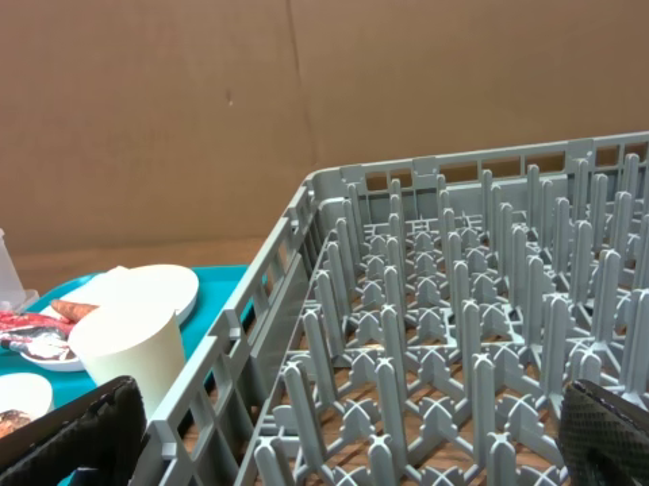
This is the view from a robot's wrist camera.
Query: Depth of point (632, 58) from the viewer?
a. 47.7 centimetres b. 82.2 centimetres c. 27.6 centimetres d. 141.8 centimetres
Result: a.
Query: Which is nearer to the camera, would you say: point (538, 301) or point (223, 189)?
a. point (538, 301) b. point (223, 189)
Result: a.
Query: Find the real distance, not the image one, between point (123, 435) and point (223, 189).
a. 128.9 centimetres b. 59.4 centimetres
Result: b.
